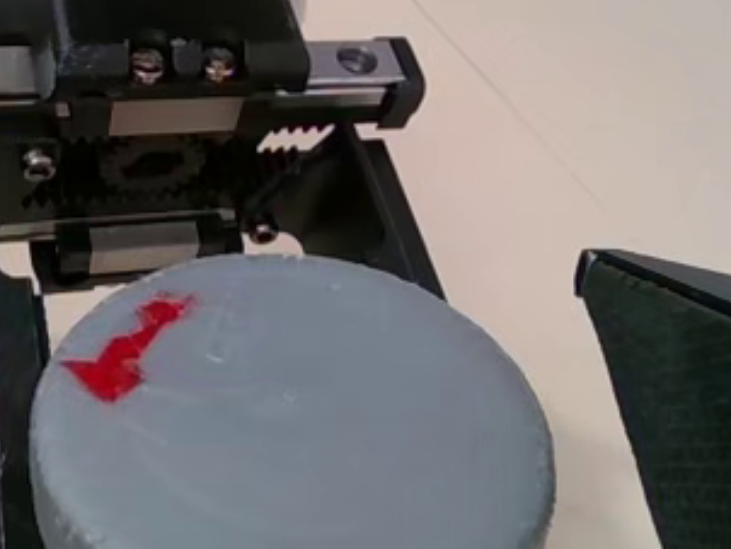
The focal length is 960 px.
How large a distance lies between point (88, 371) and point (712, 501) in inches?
2.14

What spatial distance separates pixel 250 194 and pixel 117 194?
2.5 cm

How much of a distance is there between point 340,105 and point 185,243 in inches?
1.54

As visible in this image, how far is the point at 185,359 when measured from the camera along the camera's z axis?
0.289ft

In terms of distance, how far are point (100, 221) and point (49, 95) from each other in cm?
4.0

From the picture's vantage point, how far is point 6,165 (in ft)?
0.46

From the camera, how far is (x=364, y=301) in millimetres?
99

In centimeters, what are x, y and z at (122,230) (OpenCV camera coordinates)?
(-4.3, -0.8, 16.6)

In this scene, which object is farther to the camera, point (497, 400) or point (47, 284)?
point (47, 284)

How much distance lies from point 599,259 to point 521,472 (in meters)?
0.03

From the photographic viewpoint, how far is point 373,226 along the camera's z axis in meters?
0.16

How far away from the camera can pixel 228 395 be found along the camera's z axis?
86 millimetres

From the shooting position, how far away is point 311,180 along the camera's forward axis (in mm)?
170

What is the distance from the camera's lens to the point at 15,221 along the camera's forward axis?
0.15m

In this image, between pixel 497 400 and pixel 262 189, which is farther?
pixel 262 189

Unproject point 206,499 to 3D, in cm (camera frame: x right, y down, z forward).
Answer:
(-1.3, 1.8, 7.8)

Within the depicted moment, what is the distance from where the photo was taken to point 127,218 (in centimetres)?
16.6

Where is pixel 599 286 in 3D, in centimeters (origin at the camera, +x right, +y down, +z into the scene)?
(2.3, 0.1, 10.3)

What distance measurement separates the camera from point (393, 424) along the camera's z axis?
0.09 meters
